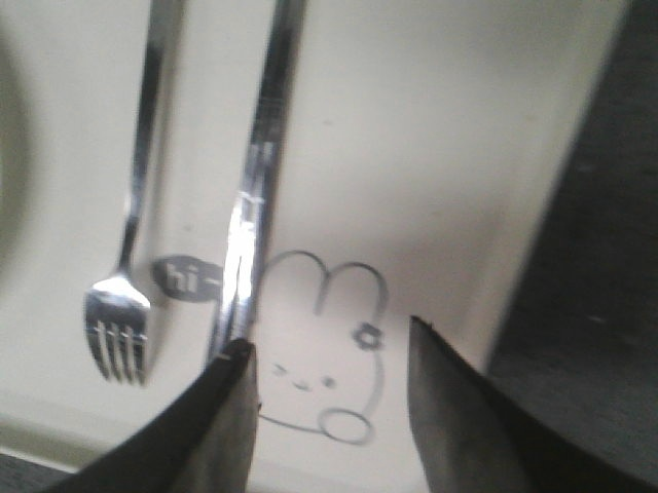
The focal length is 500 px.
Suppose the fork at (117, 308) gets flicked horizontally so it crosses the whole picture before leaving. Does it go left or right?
right

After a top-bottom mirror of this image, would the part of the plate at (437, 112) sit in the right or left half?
right

